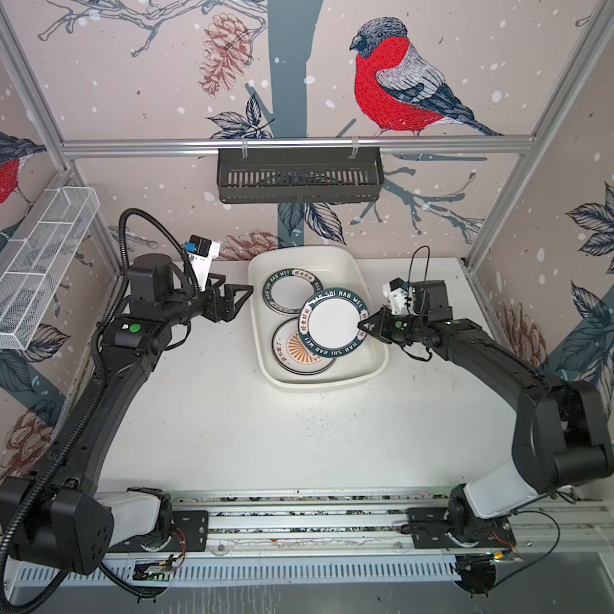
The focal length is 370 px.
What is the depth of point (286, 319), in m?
1.066
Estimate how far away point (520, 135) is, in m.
0.941
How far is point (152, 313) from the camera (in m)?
0.575
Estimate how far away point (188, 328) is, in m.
0.680
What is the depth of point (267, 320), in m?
1.086
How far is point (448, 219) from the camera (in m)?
1.153
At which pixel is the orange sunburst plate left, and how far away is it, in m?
(291, 353), 0.997 m
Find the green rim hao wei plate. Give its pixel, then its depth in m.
(285, 289), 1.159 m
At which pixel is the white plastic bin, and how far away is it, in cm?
(309, 304), 95.9 cm
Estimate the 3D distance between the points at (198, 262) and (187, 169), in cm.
49.2
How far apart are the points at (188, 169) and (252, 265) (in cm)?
32.3
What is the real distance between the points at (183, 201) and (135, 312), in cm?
60.5
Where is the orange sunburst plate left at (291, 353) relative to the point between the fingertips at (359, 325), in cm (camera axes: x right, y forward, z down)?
-16.1, 9.6, 8.2
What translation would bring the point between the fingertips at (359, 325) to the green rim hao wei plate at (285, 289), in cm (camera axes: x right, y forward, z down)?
-17.1, 25.8, -9.1
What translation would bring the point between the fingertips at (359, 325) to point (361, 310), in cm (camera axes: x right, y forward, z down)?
0.7, 0.9, -3.7
